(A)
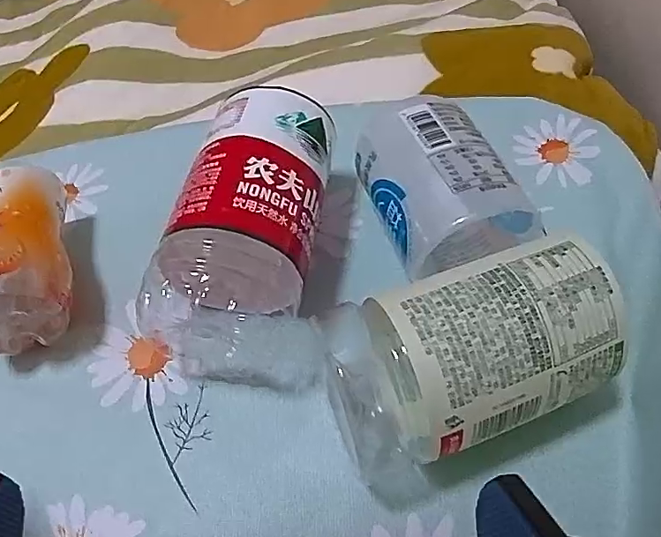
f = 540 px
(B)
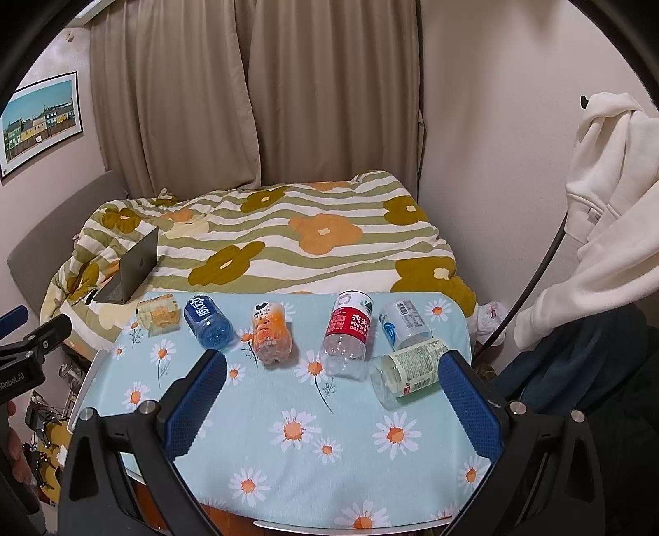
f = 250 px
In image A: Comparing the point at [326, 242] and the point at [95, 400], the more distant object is the point at [326, 242].
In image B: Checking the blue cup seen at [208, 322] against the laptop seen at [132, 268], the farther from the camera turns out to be the laptop.
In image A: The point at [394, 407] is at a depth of 0.190 m.
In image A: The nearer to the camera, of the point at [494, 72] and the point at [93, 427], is the point at [93, 427].
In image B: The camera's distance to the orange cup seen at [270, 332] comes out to 0.347 m.
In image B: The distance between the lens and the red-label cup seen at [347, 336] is 0.341 m.
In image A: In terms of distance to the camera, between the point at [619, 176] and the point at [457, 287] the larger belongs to the point at [619, 176].
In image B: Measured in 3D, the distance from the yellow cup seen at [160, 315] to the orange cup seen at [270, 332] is 0.242 m.
